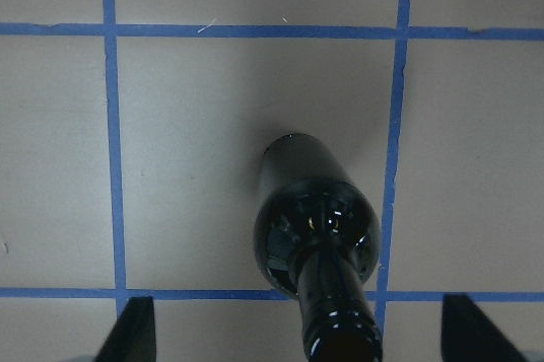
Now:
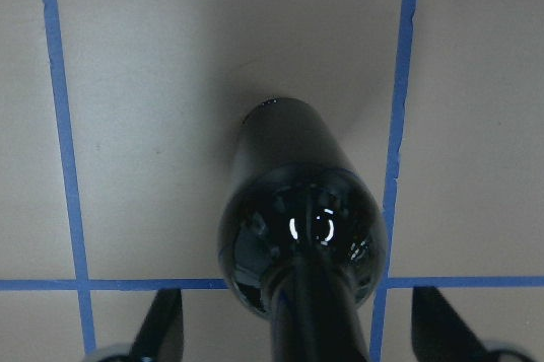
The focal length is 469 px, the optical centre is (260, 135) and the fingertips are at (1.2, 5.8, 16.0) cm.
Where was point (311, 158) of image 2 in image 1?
[323, 174]
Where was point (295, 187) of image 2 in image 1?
[312, 195]
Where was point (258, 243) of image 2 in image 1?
[284, 237]
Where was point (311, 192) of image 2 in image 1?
[324, 198]
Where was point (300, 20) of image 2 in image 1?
[312, 71]
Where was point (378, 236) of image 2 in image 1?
[373, 235]
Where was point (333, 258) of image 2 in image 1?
[342, 243]
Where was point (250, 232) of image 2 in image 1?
[278, 230]
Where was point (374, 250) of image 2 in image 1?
[370, 247]
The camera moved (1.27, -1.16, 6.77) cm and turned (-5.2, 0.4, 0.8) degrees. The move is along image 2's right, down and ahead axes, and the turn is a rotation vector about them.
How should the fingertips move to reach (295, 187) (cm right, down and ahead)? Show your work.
In image 1: (312, 195)
Lens distortion: small
With the camera's turn undone = (312, 195) rotated by (5.2, -0.4, -0.8) degrees = (309, 151)
Parallax in y = 151 − 187 = -36 px
Pixels from centre = 151 − 135 = 16 px
Depth = (focal length × move down − pixels from centre × move ahead) ÷ parallax = (469 × (-1.16) − 16 × 6.77) ÷ (-36) = (-544.04 − 108.32) ÷ (-36) = -652.36 ÷ (-36) = 18.1 cm
Right of the camera = (x − centre x) × depth ÷ focal length = (295 − 260) × 18.1 ÷ 469 = 1.4 cm
Down from the camera = (y − centre y) × depth ÷ focal length = (187 − 135) × 18.1 ÷ 469 = 2.0 cm
From the fingertips = (right, down, depth) − fingertips = (1.4, 2.0, 18.1) − (1.2, 5.8, 16.0) = (0.2, -3.8, 2.1) cm
Would the fingertips close on that exact spot? no
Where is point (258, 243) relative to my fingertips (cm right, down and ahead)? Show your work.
In image 1: (284, 237)
Lens distortion: small
With the camera's turn undone = (284, 237) rotated by (5.2, -0.4, -0.8) degrees = (281, 193)
Parallax in y = 193 − 243 = -50 px
Pixels from centre = 193 − 135 = 58 px
Depth = (focal length × move down − pixels from centre × move ahead) ÷ parallax = (469 × (-1.16) − 58 × 6.77) ÷ (-50) = (-544.04 − 392.66) ÷ (-50) = -936.7 ÷ (-50) = 18.7 cm
Right of the camera = (x − centre x) × depth ÷ focal length = (258 − 260) × 18.7 ÷ 469 = -0.1 cm
Down from the camera = (y − centre y) × depth ÷ focal length = (243 − 135) × 18.7 ÷ 469 = 4.3 cm
From the fingertips = (right, down, depth) − fingertips = (-0.1, 4.3, 18.7) − (1.2, 5.8, 16.0) = (-1.3, -1.5, 2.7) cm
Would the fingertips close on that exact spot? no
